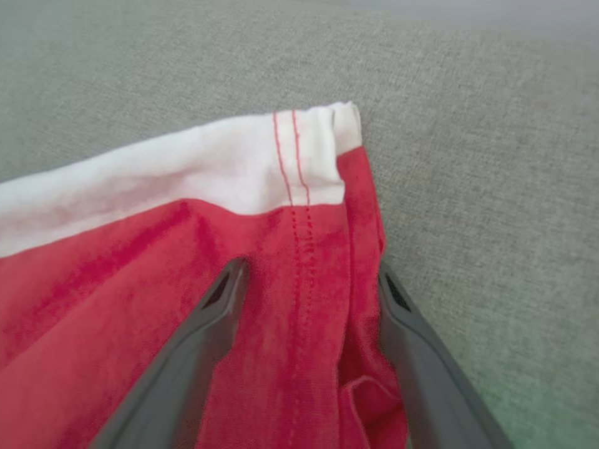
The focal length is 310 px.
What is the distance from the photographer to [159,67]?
168 millimetres

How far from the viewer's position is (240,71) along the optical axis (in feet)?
0.506

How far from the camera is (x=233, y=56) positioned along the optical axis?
0.159 metres

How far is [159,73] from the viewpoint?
0.548ft

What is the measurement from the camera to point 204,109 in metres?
0.150

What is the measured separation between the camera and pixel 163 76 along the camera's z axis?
0.544 ft
